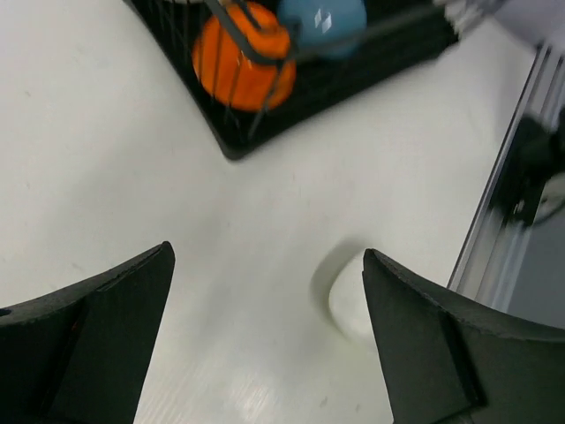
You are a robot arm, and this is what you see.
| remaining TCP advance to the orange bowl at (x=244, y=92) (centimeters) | 25 |
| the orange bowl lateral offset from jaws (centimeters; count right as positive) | -4 |
